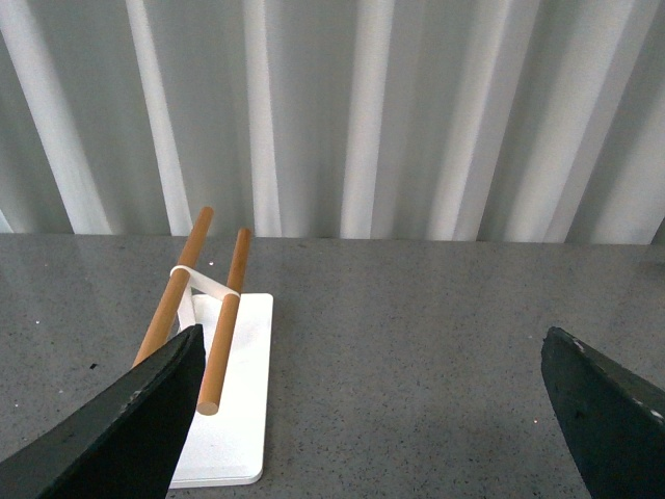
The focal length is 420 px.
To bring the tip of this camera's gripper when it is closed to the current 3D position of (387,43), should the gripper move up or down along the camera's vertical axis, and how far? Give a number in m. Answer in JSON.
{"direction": "up", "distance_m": 0.293}

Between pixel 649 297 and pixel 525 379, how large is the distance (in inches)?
11.89

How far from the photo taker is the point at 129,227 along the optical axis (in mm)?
703

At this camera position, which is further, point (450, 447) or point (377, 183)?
point (377, 183)

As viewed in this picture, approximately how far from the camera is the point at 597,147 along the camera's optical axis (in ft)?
2.099

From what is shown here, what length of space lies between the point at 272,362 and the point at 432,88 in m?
0.440

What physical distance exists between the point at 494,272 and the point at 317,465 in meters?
0.415

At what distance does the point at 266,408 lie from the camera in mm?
409

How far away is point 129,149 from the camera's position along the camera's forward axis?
641 millimetres

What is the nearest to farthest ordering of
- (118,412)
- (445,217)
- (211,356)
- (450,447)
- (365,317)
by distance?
(118,412) < (211,356) < (450,447) < (365,317) < (445,217)

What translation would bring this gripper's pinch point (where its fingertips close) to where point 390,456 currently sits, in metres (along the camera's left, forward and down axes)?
(-0.043, 0.269, 0.159)

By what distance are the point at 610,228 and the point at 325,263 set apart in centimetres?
52.6

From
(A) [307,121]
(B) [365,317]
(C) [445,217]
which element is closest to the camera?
(B) [365,317]

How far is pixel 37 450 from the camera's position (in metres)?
0.061

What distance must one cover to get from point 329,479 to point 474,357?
0.226 m

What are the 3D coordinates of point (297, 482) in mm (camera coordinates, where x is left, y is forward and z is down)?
(29, 346, 191)

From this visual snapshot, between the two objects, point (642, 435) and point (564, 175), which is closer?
point (642, 435)

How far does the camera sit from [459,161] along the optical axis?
644mm

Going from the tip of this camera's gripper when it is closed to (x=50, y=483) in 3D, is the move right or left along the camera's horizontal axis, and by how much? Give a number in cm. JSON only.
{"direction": "left", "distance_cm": 4.7}

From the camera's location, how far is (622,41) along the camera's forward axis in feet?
1.775

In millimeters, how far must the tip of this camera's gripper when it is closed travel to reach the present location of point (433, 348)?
415

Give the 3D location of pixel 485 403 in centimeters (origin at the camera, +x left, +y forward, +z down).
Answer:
(-15.8, 42.5, 15.3)

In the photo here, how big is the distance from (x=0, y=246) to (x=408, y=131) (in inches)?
25.86

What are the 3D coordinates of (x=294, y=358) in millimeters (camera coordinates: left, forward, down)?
(43, 468, 116)

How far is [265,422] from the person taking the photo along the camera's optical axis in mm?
394

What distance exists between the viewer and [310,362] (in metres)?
0.465

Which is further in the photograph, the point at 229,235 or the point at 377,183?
the point at 229,235
